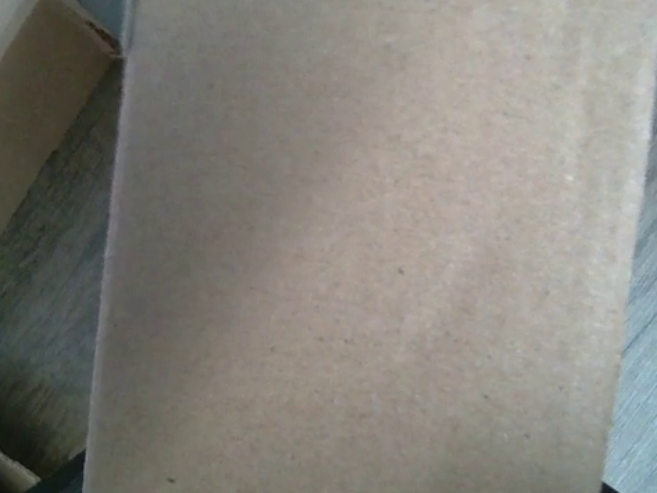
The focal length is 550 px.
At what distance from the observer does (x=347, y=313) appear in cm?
6.4

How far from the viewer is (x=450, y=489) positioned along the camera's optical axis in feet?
0.21

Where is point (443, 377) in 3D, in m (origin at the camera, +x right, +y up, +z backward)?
(0.013, -0.015, -0.063)

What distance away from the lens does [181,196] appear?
0.210ft

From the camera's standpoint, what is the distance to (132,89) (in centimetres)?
6.5

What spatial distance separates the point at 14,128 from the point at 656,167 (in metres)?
0.28

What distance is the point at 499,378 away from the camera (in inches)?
2.50

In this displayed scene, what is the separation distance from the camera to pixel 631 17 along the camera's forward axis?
6.6 centimetres

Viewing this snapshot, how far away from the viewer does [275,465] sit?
63mm

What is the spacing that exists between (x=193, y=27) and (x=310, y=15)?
0.01 metres

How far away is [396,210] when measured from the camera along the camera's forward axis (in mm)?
65

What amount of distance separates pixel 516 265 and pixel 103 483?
55 mm

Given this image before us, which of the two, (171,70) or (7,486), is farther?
(7,486)

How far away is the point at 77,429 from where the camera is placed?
0.870ft

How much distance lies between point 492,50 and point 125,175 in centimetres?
4.6

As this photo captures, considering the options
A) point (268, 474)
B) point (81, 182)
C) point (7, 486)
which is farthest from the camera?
point (81, 182)

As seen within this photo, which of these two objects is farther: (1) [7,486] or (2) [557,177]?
(1) [7,486]

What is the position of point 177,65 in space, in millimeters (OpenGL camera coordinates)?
(-18, 22, -65)

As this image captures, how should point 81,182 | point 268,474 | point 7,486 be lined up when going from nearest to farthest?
1. point 268,474
2. point 7,486
3. point 81,182

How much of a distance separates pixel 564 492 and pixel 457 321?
0.081 feet

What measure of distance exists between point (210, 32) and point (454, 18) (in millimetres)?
29

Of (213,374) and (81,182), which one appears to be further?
(81,182)

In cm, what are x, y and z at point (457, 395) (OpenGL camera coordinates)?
(1.5, -1.7, -6.3)
